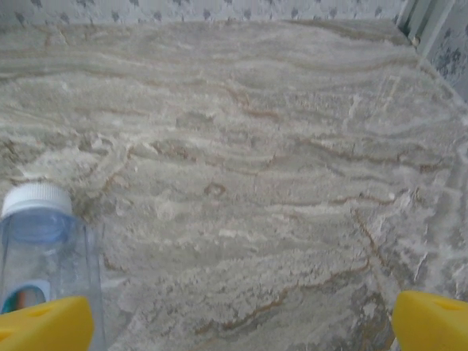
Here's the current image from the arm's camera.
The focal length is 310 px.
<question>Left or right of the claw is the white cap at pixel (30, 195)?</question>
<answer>That's left.</answer>
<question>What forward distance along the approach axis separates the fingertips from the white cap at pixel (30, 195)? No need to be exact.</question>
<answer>3 inches more.</answer>
